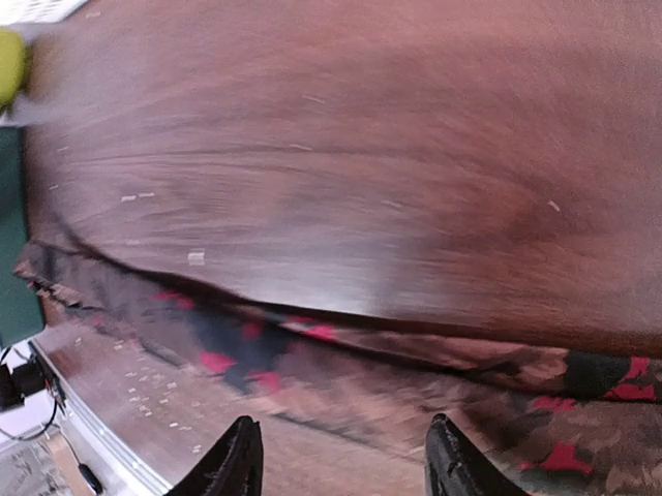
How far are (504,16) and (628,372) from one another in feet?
0.343

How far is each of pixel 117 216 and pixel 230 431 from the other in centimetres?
16.5

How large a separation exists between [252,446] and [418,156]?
0.094 metres

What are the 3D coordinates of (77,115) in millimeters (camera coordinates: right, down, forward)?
(-195, -98, 201)

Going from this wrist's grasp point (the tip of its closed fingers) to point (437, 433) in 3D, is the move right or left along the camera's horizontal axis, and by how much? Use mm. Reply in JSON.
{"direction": "right", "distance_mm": 25}

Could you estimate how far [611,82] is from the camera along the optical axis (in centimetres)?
6.5

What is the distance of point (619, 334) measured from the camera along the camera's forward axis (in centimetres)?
7.6

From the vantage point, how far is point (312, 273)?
0.404 feet

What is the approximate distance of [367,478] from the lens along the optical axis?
5.29 inches

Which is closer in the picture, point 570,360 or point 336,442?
point 570,360

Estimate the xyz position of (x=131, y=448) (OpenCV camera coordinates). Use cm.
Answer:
(-22.7, 22.5, 29.8)

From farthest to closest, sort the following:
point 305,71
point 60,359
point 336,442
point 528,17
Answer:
point 60,359
point 336,442
point 305,71
point 528,17

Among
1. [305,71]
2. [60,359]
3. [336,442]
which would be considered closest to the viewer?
[305,71]

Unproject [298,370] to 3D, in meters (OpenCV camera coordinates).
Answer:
(-0.013, 0.044, 0.119)

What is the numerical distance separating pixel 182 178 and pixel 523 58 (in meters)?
0.142

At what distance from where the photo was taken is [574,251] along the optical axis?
0.080m

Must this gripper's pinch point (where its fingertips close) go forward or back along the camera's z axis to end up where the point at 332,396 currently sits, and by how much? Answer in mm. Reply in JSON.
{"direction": "forward", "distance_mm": 20}

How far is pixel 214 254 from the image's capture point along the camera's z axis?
0.481 feet

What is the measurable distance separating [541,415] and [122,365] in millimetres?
284

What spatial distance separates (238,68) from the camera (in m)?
0.121

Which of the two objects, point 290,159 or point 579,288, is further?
point 290,159

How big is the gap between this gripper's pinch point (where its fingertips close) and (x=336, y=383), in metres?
0.022

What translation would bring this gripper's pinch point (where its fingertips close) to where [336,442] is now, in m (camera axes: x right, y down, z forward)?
(-0.002, 0.032, 0.045)

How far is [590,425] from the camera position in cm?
7.3

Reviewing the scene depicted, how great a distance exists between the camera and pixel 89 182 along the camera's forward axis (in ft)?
0.664

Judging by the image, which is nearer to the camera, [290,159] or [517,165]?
[517,165]

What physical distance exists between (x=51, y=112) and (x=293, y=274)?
0.300m
